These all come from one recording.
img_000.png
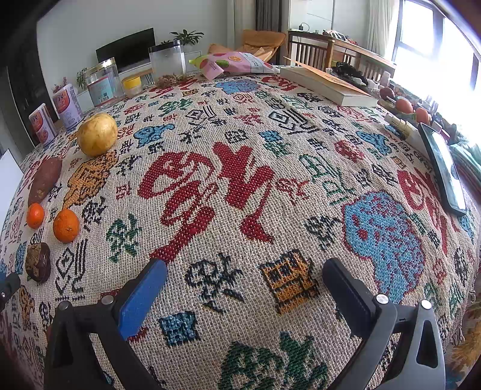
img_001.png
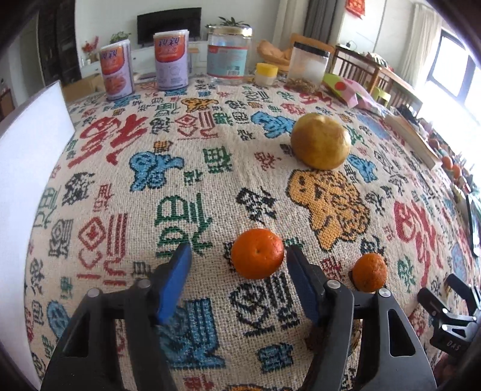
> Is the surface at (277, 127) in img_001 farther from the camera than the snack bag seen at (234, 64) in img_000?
No
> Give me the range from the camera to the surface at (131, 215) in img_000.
13.3 centimeters
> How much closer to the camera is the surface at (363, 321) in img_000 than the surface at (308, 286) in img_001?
2.0 centimeters
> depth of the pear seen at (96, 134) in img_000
16.4 centimeters
